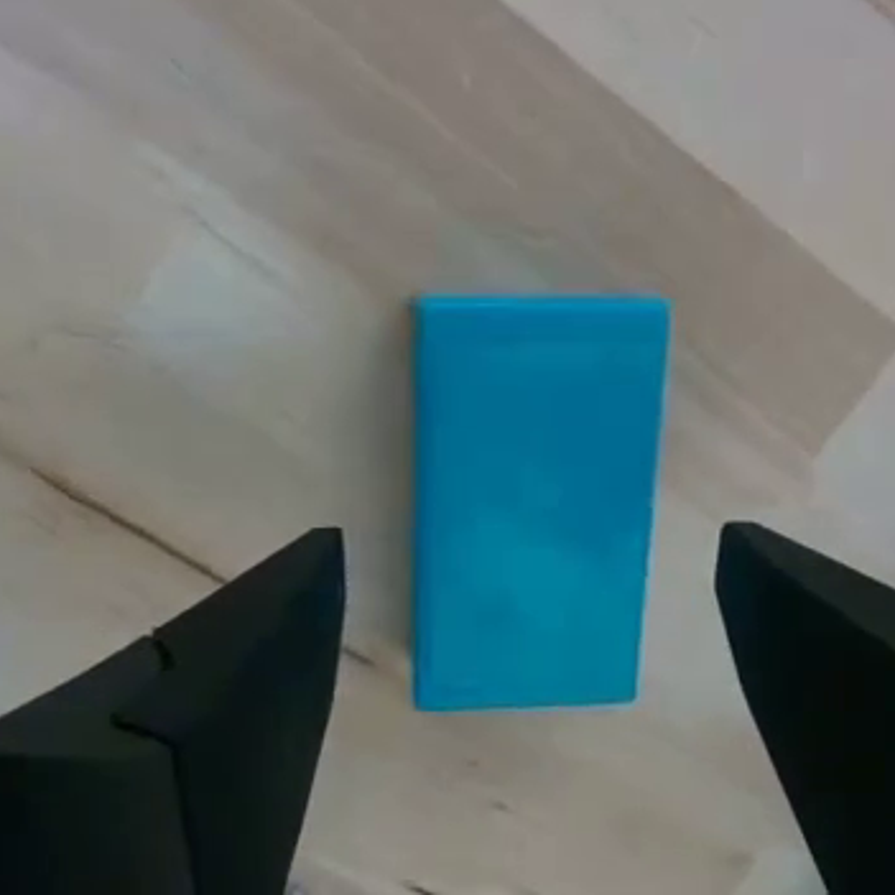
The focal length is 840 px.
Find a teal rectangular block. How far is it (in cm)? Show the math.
Pixel: (539, 498)
Endpoints: (414, 502), (654, 502)
Span in pixels = 654 - 414 = 240 px
True span: about 3.6 cm
Distance = focal length * true span / span in pixels = 840 * 3.6 / 240 = 12.6 cm
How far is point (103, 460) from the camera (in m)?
0.128
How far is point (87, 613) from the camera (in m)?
0.134
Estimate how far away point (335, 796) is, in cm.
14.9
